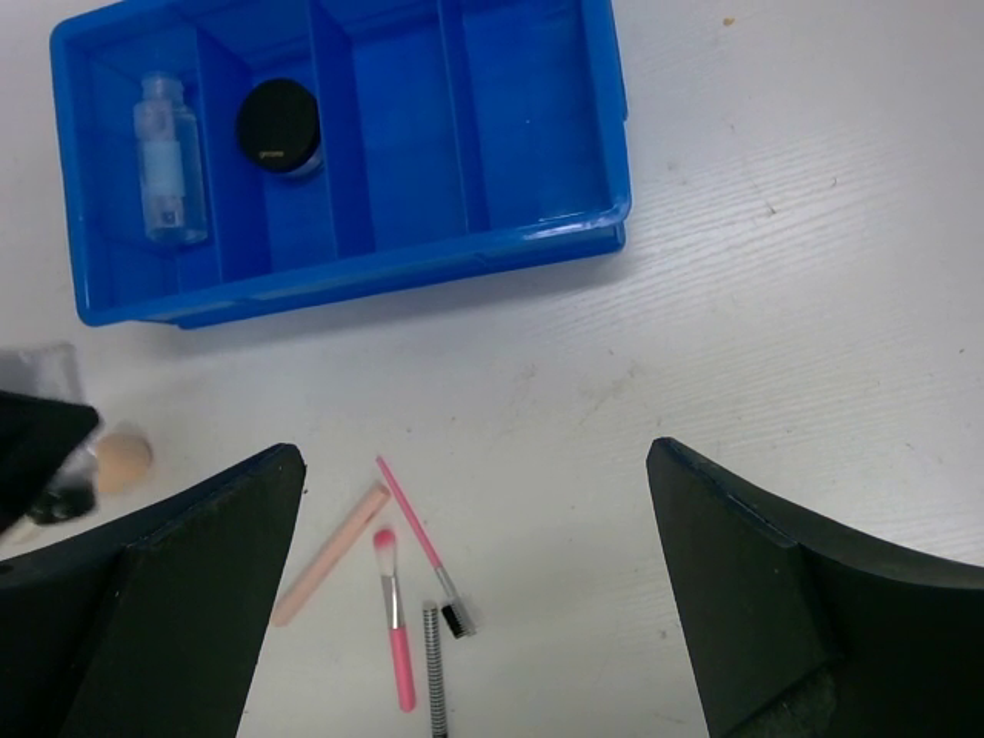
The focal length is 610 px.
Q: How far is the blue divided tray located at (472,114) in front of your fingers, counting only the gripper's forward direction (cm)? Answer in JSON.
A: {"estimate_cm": 30.6}
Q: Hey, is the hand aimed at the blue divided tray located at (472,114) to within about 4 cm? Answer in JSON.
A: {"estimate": false}
